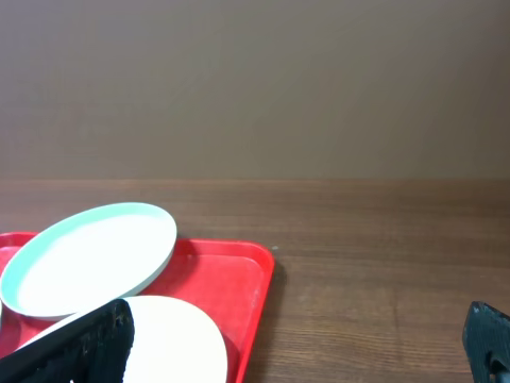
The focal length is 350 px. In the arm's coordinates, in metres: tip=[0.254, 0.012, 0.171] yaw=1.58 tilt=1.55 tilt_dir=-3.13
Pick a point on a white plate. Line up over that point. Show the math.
White plate: at (95, 259)
Where the gripper would land: below the image
Offset right in the image ~ -0.256 m
Offset up in the image ~ 0.266 m
Image right, in the arm's axes = (cos(yaw), sin(yaw)) = (cos(1.58), sin(1.58)) = (-0.009, 1.000)
Image up, in the arm's axes = (-sin(yaw), cos(yaw)) = (-1.000, -0.009)
Move = offset right * image right + offset up * image up = -0.256 * (-0.009, 1.000) + 0.266 * (-1.000, -0.009) = (-0.264, -0.258) m
Goal = tip + move = (0.254, 0.012) + (-0.264, -0.258) = (-0.010, -0.246) m
Distance to move = sqrt((-0.264)**2 + (-0.258)**2) = 0.369 m
Lined up before moving (within 0.02 m)? 0.369 >= 0.02, so no
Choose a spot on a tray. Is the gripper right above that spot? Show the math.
Tray: at (218, 272)
Where the gripper would land: below the image
Offset right in the image ~ -0.099 m
Offset up in the image ~ 0.242 m
Image right, in the arm's axes = (cos(yaw), sin(yaw)) = (cos(1.58), sin(1.58)) = (-0.009, 1.000)
Image up, in the arm's axes = (-sin(yaw), cos(yaw)) = (-1.000, -0.009)
Move = offset right * image right + offset up * image up = -0.099 * (-0.009, 1.000) + 0.242 * (-1.000, -0.009) = (-0.241, -0.101) m
Goal = tip + move = (0.254, 0.012) + (-0.241, -0.101) = (0.013, -0.089) m
Distance to move = sqrt((-0.241)**2 + (-0.101)**2) = 0.261 m
Lined up (within 0.02 m)? 0.261 >= 0.02, so no
